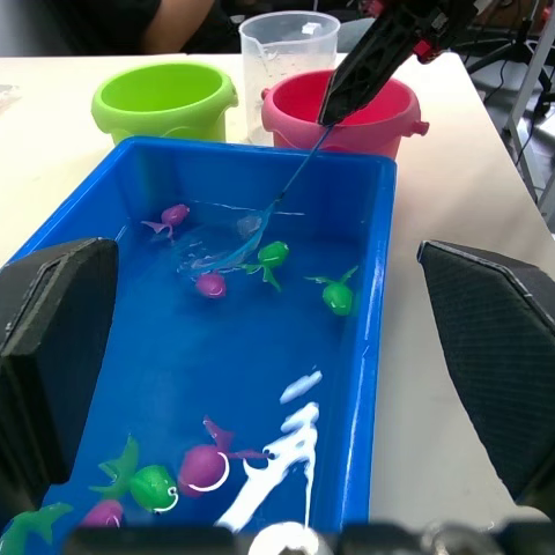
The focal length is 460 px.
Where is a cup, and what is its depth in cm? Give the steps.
Location: (179, 112)
Edges: (92, 104), (237, 100)
Apparent size = √((237 - 92)² + (104 - 100)²) = 145 px
True size ≈ 10.9 cm
Distance from the camera = focal length × true size / apparent size = 460 × 10.9 / 145 = 34.6 cm
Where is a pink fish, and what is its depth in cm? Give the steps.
Location: (205, 468)
Edges: (197, 496), (230, 445)
Apparent size = √((230 - 197)² + (496 - 445)²) = 61 px
True size ≈ 2.7 cm
Distance from the camera = focal length × true size / apparent size = 460 × 2.7 / 61 = 20.4 cm
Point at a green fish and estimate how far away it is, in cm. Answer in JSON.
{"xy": [335, 295], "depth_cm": 25.5}
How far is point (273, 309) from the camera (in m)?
0.28
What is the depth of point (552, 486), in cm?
6.3
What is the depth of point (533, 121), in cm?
187.3
